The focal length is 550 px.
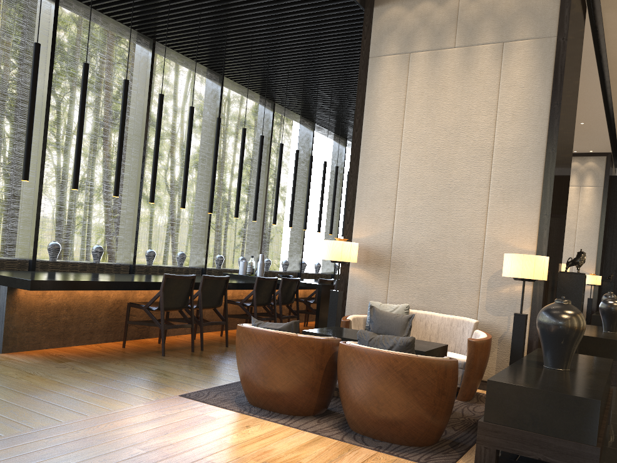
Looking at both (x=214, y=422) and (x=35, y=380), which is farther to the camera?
(x=35, y=380)

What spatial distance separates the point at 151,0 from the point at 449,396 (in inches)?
223

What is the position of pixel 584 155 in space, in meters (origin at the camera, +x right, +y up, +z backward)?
(6.51, 1.79, -13.17)

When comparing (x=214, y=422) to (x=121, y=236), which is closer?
(x=214, y=422)

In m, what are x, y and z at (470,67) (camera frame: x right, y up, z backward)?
(1.63, 1.64, -5.65)

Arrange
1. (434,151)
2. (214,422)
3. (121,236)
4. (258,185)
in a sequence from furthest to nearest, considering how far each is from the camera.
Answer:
1. (258,185)
2. (121,236)
3. (434,151)
4. (214,422)

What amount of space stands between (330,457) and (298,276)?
28.0 feet

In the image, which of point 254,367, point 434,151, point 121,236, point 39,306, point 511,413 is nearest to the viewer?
point 511,413

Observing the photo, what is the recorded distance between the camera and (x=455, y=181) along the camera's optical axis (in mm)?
5618

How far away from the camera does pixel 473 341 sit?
4.69m

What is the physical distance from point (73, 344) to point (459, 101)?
15.2ft

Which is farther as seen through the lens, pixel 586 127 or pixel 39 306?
pixel 586 127

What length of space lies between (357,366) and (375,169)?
312cm

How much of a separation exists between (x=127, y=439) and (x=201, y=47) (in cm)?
626

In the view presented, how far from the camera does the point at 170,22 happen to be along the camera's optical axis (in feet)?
23.7

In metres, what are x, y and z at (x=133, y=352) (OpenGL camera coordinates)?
(-1.77, -1.22, -5.54)

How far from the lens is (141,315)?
632 centimetres

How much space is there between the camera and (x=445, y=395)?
3.34 metres

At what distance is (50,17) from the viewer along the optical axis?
6.60m

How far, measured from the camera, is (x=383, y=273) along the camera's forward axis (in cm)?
592

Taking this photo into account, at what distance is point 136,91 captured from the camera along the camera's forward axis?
304 inches

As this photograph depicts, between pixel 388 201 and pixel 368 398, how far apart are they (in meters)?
3.00

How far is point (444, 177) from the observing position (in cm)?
568
